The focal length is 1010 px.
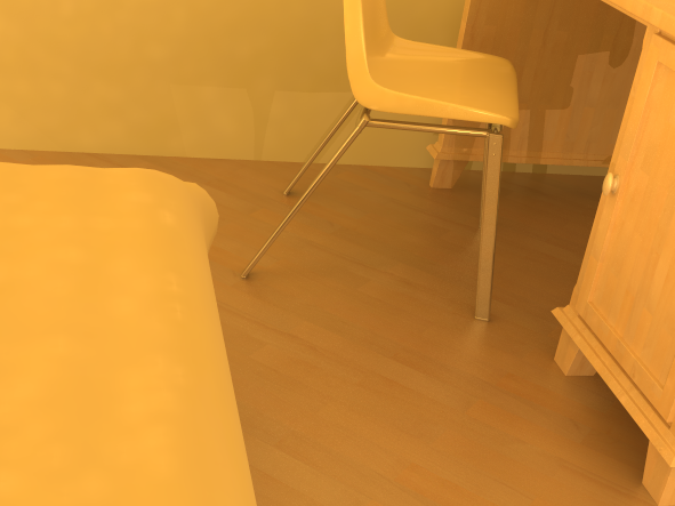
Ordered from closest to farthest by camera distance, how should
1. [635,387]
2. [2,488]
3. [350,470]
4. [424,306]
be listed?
[2,488] < [350,470] < [635,387] < [424,306]

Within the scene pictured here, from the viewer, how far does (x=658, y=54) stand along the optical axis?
1721mm

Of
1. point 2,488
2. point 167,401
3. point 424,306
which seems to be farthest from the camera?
point 424,306

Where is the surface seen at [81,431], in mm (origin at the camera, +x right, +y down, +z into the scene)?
(-248, 173, 967)

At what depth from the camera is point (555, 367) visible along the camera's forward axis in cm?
204

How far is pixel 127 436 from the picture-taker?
97cm

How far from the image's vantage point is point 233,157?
2.83 m

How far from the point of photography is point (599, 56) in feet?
8.98

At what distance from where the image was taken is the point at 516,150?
2.81 metres

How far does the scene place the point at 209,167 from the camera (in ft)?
9.04

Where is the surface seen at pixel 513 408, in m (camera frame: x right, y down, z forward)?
(0.33, 0.29, 1.89)

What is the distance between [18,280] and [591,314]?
1107 millimetres

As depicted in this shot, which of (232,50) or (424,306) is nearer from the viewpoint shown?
(424,306)

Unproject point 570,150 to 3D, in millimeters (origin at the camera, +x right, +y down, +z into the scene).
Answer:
(644, -283, 2848)

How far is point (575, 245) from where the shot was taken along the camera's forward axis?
2607 millimetres

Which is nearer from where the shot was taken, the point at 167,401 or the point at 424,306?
the point at 167,401

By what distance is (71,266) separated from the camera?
49.6 inches

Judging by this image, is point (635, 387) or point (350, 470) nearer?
point (350, 470)

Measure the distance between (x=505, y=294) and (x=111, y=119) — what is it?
1.16m

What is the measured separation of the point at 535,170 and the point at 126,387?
219 centimetres

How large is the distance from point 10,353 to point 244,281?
3.71 ft

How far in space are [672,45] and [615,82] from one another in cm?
112

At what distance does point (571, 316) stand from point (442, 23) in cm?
110
